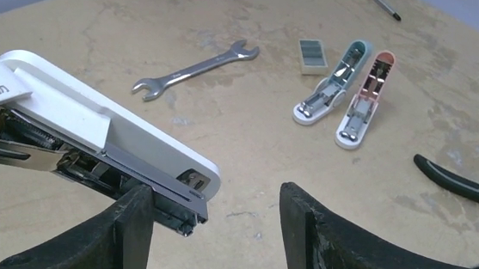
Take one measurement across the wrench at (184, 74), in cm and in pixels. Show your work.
Actual span: about 14.1 cm
Opposite edges: (147, 89), (248, 49)
Apparent span = sqrt((248 - 147)^2 + (89 - 49)^2) = 109 px
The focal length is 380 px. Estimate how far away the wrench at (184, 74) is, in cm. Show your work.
Depth = focal length * actual span / apparent span = 380 * 14.1 / 109 = 49.2 cm
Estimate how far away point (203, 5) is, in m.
0.557
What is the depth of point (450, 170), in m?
0.382
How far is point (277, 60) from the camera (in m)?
0.481
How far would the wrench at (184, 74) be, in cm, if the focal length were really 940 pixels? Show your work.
Depth = focal length * actual span / apparent span = 940 * 14.1 / 109 = 121.6 cm
